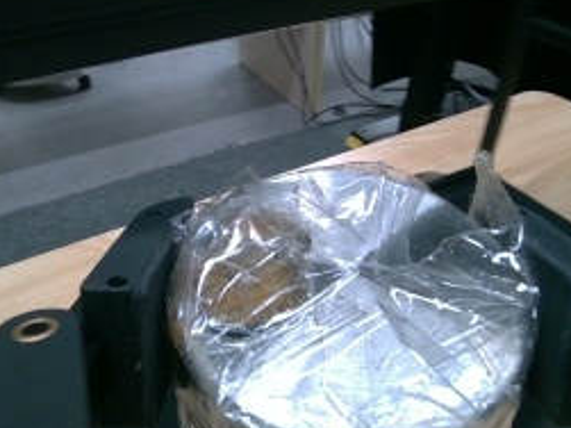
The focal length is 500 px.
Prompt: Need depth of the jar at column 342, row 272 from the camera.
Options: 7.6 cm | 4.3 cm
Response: 7.6 cm

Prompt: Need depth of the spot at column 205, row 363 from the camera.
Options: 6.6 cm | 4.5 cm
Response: 6.6 cm

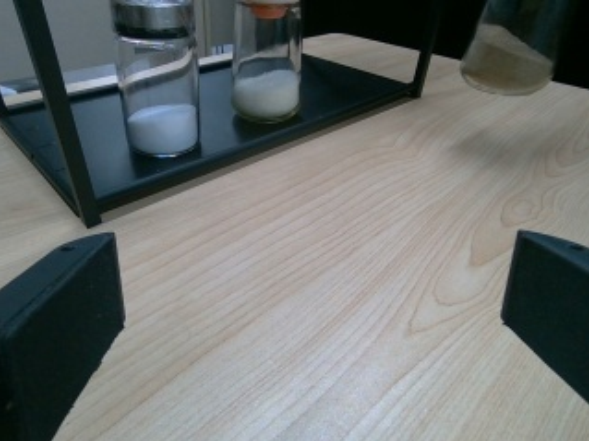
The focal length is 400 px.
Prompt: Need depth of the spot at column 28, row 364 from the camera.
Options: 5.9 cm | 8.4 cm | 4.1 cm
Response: 5.9 cm

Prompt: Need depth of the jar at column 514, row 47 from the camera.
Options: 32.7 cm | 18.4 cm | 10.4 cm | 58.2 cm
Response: 32.7 cm

